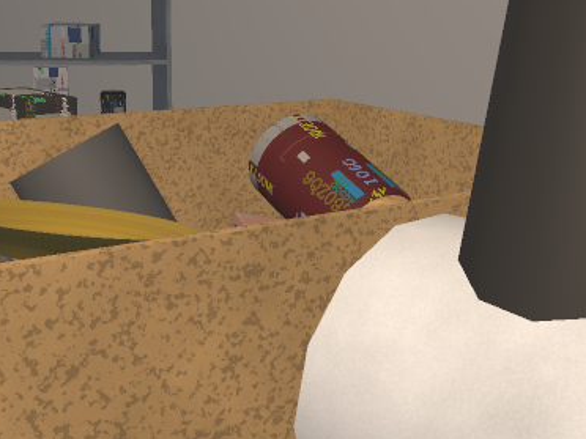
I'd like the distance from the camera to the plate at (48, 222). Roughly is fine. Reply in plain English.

From the viewpoint of this photo, the plate at (48, 222) is 26 inches away.

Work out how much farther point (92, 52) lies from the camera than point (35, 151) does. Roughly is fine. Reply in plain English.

From the camera, point (92, 52) is more distant than point (35, 151) by 69 inches.

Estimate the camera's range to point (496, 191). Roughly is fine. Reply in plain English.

The estimated depth of point (496, 191) from the camera is 9 inches.

